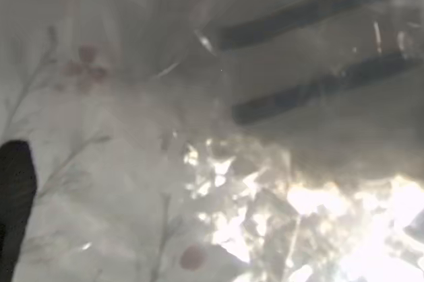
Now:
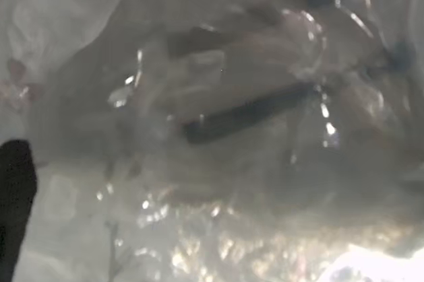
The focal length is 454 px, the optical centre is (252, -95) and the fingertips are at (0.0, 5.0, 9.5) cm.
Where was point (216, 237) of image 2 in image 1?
[257, 208]
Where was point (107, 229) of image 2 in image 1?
[161, 198]
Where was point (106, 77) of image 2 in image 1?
[165, 63]
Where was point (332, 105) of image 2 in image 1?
[363, 94]
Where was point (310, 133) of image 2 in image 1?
[344, 118]
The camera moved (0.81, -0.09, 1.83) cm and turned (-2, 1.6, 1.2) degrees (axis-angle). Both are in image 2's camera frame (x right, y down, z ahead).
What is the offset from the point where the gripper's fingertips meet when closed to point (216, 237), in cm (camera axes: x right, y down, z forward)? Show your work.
Same point in image 1: (257, 208)
Lens distortion: small
Without the rotation = (257, 208) rotated by (2, -1.6, -1.2) degrees = (250, 186)
Parallax in y = 186 - 237 = -51 px
Pixels from centre = 186 - (-95) = 281 px
Depth = (focal length * move down - pixels from centre * move ahead) / parallax = (454 * (-0.09) - 281 * 1.83) / (-51) = (-40.86 - 514.23) / (-51) = -555.09 / (-51) = 10.9 cm
Right of the camera ~ -0.9 cm
Down from the camera ~ 7.5 cm
Offset = (right, down, depth) - fingertips = (-0.9, 7.5, 10.9) - (0.0, 5.0, 9.5) = (-0.9, 2.5, 1.4) cm
Between the fingers? no
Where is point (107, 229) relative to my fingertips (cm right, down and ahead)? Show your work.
Same point in image 1: (161, 198)
Lens distortion: small
Without the rotation = (161, 198) rotated by (2, -1.6, -1.2) degrees = (156, 180)
Parallax in x = 156 - 107 = 49 px
Pixels from centre = 156 - 252 = -96 px
Depth = (focal length * move right - pixels from centre * move ahead) / parallax = (454 * 0.81 - (-96) * 1.83) / 49 = (367.74 - (-175.68)) / 49 = 543.42 / 49 = 11.1 cm
Right of the camera ~ -3.6 cm
Down from the camera ~ 7.5 cm
Offset = (right, down, depth) - fingertips = (-3.6, 7.5, 11.1) - (0.0, 5.0, 9.5) = (-3.6, 2.5, 1.6) cm
Between the fingers? no
